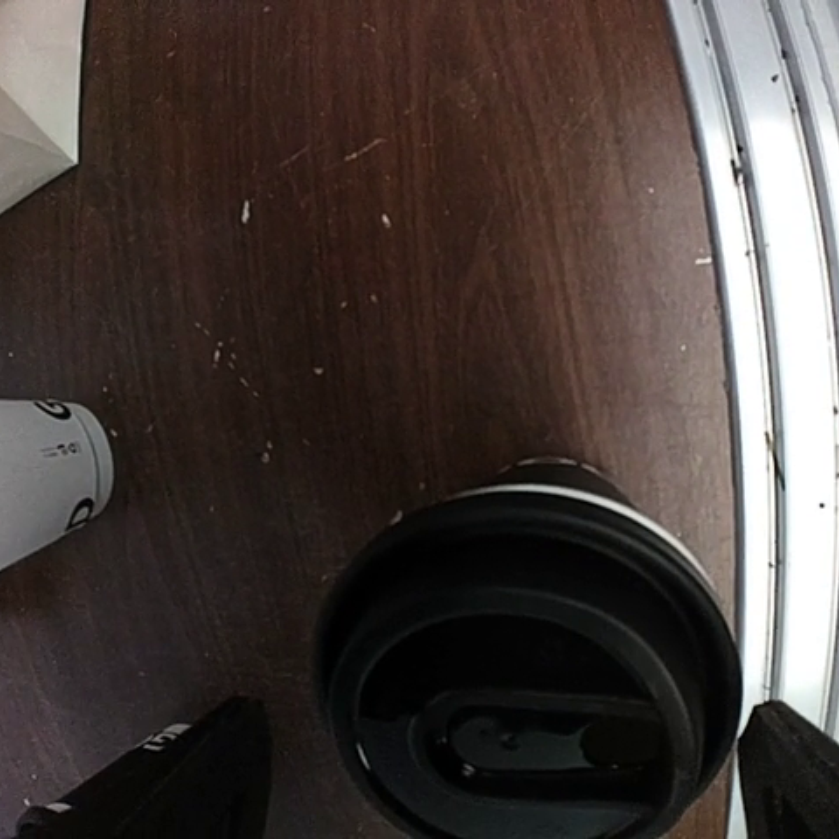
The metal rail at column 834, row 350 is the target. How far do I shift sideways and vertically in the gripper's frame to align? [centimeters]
right by 12.3 centimeters; up by 3.6 centimeters
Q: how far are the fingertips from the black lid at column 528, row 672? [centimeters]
1.4 centimeters
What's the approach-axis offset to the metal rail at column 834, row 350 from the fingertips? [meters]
0.129 meters
